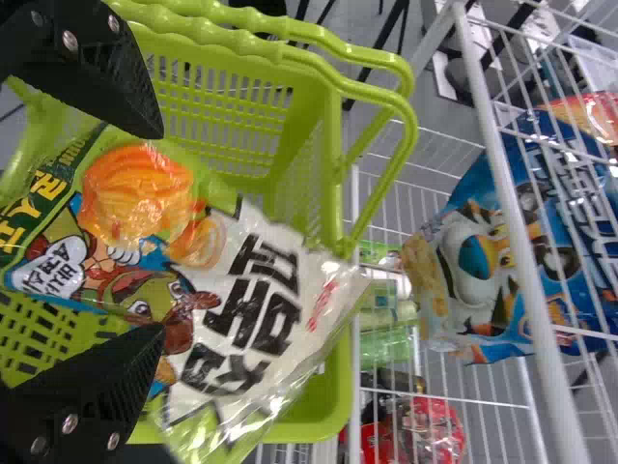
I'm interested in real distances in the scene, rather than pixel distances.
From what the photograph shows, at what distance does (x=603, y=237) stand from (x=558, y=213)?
4.4cm

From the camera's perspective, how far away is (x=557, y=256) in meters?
0.370

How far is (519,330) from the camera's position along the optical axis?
392 mm

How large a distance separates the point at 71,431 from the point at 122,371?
2.6cm

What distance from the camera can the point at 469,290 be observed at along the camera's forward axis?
1.444 ft

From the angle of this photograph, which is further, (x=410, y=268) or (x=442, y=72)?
(x=442, y=72)

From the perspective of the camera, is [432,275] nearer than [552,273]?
No

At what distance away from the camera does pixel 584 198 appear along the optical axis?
0.374 m

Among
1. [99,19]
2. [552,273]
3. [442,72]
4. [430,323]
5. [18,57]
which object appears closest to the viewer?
[18,57]

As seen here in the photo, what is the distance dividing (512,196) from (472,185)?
0.783ft

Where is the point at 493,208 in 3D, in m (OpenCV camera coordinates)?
(0.212, -0.025, 0.446)

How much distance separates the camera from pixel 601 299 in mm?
341

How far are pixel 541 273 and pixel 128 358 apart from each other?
0.387 metres

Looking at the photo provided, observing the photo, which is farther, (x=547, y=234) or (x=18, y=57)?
(x=547, y=234)

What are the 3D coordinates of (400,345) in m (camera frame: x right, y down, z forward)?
(0.169, 0.225, 0.737)

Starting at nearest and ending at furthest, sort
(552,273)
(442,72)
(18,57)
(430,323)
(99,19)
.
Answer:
(18,57) → (99,19) → (552,273) → (430,323) → (442,72)

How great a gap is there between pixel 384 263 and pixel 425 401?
1.009ft

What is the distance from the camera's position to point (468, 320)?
1.432 ft

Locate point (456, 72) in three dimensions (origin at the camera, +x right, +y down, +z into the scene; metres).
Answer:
(0.820, -0.907, 2.170)

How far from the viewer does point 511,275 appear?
40.5cm

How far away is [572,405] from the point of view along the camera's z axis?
7.53 inches

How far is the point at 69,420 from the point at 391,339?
27.44 inches

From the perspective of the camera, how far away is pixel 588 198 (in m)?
0.372
